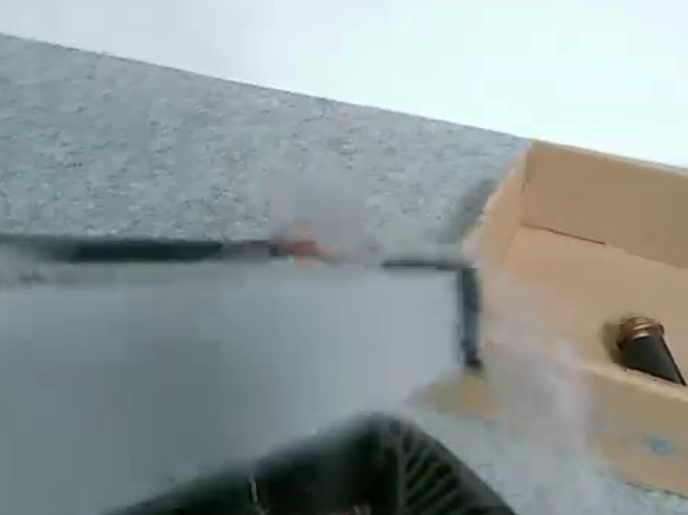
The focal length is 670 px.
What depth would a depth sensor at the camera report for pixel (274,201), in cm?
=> 40.5
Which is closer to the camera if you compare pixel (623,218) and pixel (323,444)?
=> pixel (323,444)
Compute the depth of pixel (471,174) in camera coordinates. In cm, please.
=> 42.8
